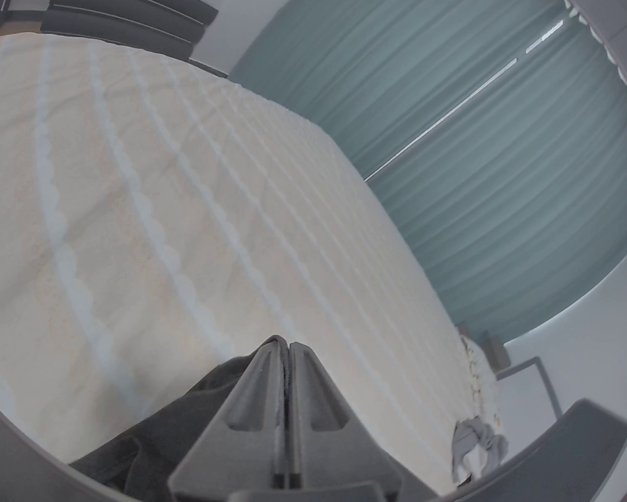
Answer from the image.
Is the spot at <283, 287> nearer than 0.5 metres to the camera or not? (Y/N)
Y

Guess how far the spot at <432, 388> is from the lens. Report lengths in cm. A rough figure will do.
47 centimetres

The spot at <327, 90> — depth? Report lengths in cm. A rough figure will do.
134 centimetres

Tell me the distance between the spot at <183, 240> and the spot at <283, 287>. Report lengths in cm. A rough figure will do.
13 centimetres

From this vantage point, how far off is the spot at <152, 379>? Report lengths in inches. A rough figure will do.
4 inches

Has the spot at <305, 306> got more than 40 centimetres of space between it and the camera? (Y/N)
N

